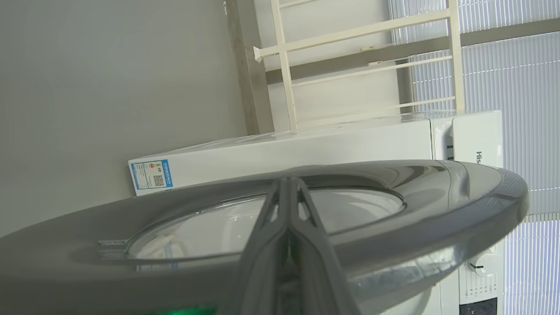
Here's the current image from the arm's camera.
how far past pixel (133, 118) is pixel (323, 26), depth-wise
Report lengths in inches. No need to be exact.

20 in.

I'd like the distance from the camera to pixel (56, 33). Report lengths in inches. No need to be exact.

20 in.

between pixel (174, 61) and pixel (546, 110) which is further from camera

Pixel (546, 110).

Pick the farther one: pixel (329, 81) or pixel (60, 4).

Pixel (329, 81).

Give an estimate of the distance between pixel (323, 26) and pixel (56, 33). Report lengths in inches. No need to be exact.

39 in.

